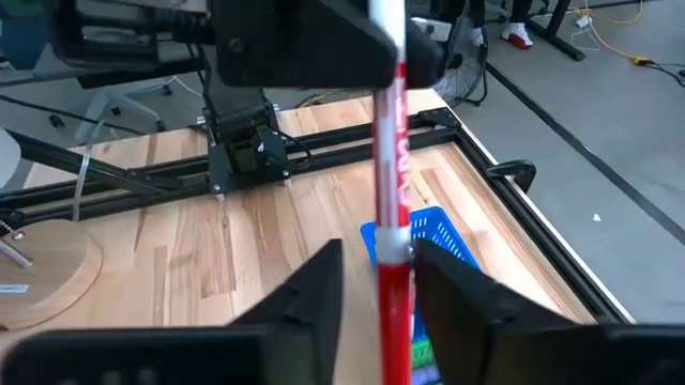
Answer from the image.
The surface at (122, 92) appears at a camera distance of 207 cm.
The camera sees the surface at (554, 124) at a depth of 210 cm.
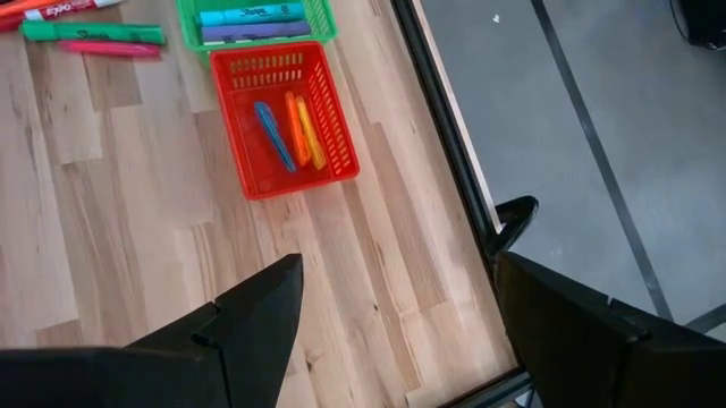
The surface at (317, 298) appears at a camera distance of 38 cm.
The camera sees the surface at (674, 67) at a depth of 196 cm.
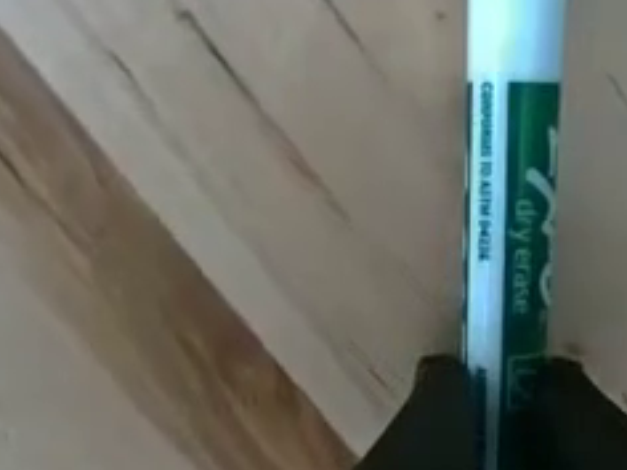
The surface at (306, 184) appears at a camera distance of 9 cm.
The camera sees the surface at (593, 35) at a depth of 9 cm.
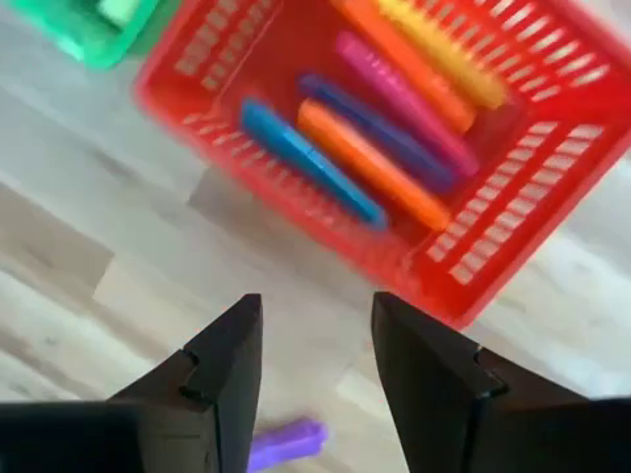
The surface at (567, 67) appears at a camera distance of 17 cm.
The camera sees the surface at (66, 79) at a depth of 20 cm.
